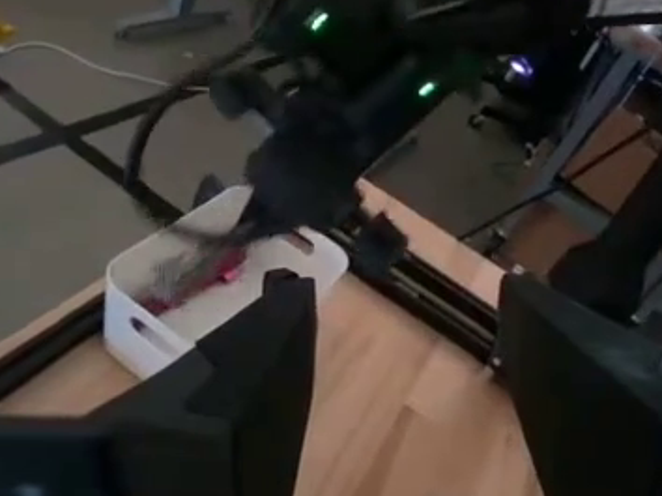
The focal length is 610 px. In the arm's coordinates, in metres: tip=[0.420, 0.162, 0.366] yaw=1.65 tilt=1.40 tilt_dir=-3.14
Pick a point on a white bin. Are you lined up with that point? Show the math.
White bin: pixel (148, 339)
Where the gripper would land if it went straight down: below the image
Offset right in the image ≈ -0.062 m
Offset up in the image ≈ 0.250 m
Image right, in the arm's axes = (cos(yaw), sin(yaw)) = (cos(1.65), sin(1.65)) = (-0.079, 0.997)
Image up, in the arm's axes = (-sin(yaw), cos(yaw)) = (-0.997, -0.079)
Move = offset right * image right + offset up * image up = -0.062 * (-0.079, 0.997) + 0.250 * (-0.997, -0.079) = (-0.244, -0.082) m
New position = tip + move = (0.420, 0.162) + (-0.244, -0.082) = (0.176, 0.080) m
Distance to move = sqrt((-0.244)^2 + (-0.082)^2) = 0.257 m
Lined up (within 0.02 m)? 0.257 >= 0.02, so no
